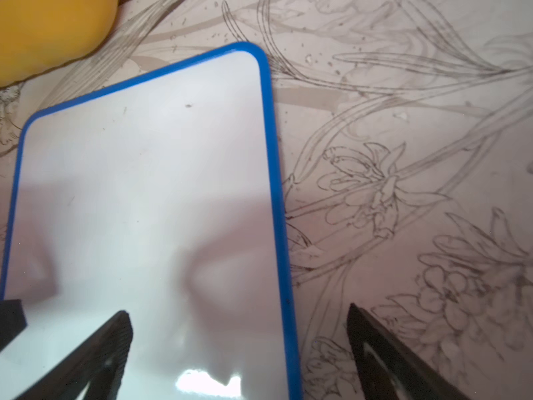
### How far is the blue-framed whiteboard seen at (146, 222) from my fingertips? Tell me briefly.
From the fingertips, the distance to the blue-framed whiteboard seen at (146, 222) comes to 3.3in.

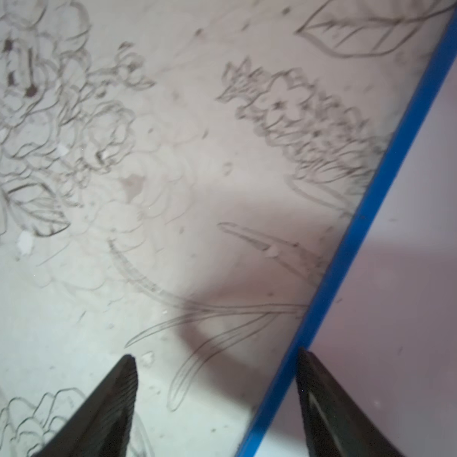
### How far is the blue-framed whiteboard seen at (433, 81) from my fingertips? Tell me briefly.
From the fingertips, the distance to the blue-framed whiteboard seen at (433, 81) comes to 4.8in.

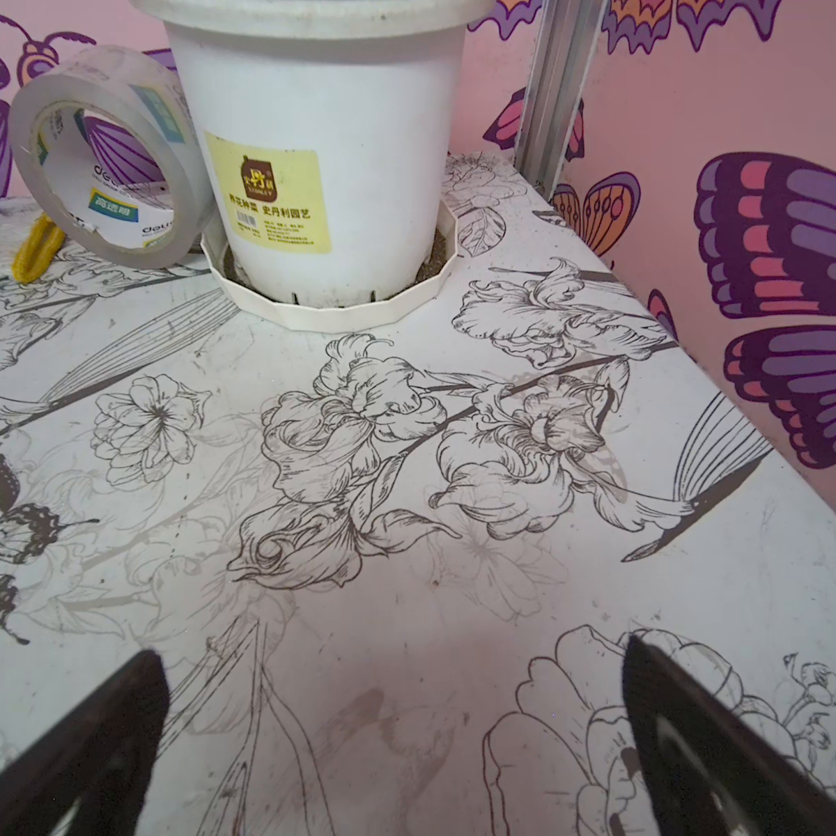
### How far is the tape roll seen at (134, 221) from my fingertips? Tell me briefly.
From the fingertips, the distance to the tape roll seen at (134, 221) comes to 12.8in.

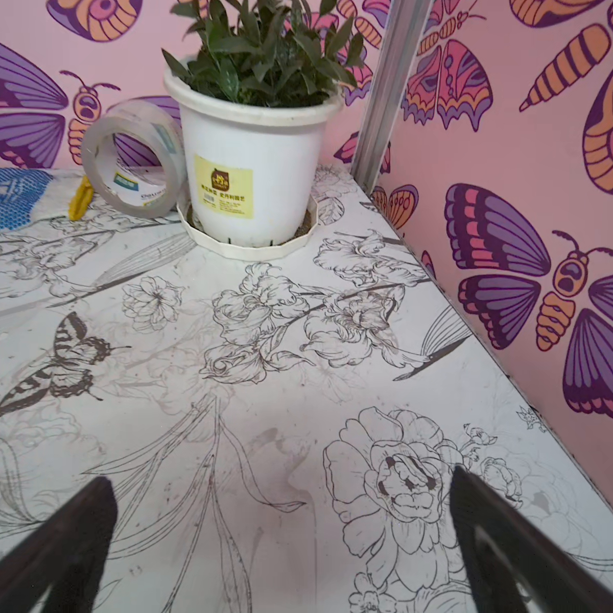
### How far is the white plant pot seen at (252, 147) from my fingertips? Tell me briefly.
From the fingertips, the distance to the white plant pot seen at (252, 147) comes to 10.3in.

